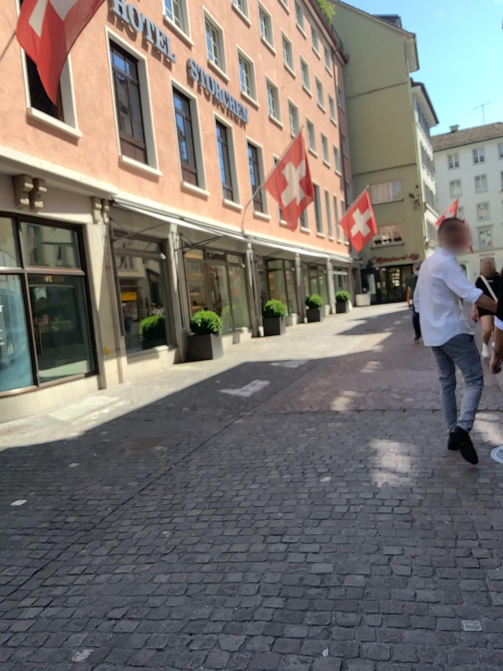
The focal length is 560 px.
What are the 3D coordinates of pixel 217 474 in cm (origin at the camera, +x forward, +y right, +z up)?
(431, -27, -108)

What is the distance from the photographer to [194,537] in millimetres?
3199

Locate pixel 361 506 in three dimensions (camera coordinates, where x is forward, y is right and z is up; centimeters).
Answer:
(338, 65, -103)

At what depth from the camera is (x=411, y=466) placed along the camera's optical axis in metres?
4.02

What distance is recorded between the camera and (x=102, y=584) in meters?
2.77

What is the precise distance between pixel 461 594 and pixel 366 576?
405mm

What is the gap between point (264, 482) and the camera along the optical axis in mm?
4008

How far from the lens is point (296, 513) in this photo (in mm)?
3363

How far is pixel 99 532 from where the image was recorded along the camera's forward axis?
3457 millimetres

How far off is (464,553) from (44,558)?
7.36ft

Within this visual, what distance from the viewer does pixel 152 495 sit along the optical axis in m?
4.02

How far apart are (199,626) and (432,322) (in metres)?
2.68

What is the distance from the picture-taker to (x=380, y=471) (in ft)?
13.0

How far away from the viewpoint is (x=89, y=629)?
7.82 feet

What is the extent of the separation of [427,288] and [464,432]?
1.08 metres

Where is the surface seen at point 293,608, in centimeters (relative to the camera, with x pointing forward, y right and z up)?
(234, 17, -114)
